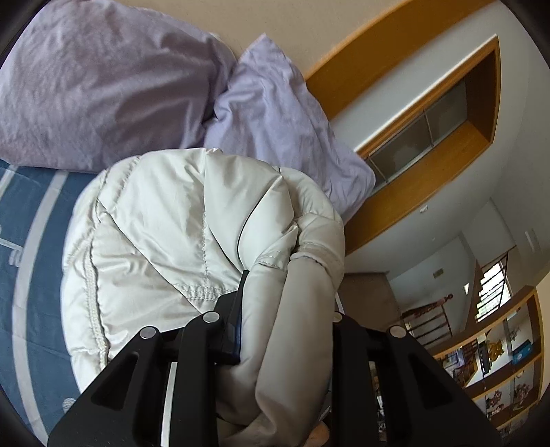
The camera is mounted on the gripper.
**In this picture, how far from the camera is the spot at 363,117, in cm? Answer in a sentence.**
In camera coordinates, the spot at 363,117 has a depth of 58.0 cm.

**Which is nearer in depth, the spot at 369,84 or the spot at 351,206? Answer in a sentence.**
Of the spot at 351,206 and the spot at 369,84, the one nearer the lens is the spot at 369,84.

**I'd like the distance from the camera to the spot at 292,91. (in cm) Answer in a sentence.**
The z-distance from the camera to the spot at 292,91 is 36.4 cm.

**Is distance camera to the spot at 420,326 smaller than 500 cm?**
Yes.

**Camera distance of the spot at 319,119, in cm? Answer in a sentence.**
The distance from the camera to the spot at 319,119 is 44.5 cm.

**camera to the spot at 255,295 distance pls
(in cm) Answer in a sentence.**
From where the picture was taken, the spot at 255,295 is about 8.1 cm away.

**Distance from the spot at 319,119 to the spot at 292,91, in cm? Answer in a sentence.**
The vector from the spot at 292,91 to the spot at 319,119 has a length of 10.9 cm.

